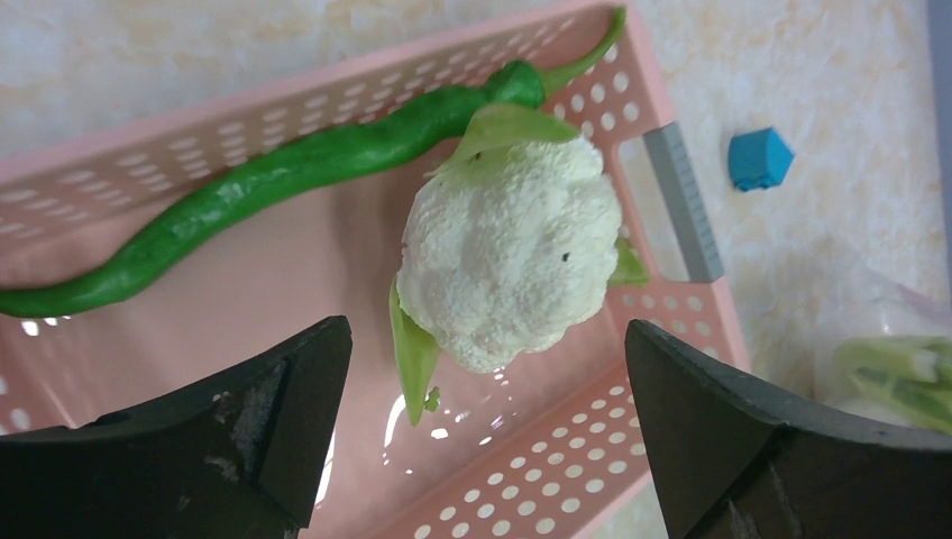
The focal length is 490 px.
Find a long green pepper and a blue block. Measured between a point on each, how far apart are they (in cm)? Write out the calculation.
Long green pepper: at (348, 152), depth ≈ 21.0 cm
Blue block: at (758, 152), depth ≈ 34.1 cm
Difference in the image plane ≈ 25.5 cm
Depth difference = 34.1 - 21.0 = 13.1 cm
Straight-line distance = sqrt(difference in the image plane^2 + depth difference^2) = sqrt(25.5^2 + 13.1^2) = 28.7 cm
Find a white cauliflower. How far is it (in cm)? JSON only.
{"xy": [510, 235], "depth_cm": 18.6}
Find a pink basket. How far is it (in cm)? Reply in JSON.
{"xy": [513, 466], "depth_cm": 25.7}
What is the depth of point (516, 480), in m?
0.249
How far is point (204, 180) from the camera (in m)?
0.204
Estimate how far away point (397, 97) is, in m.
0.208
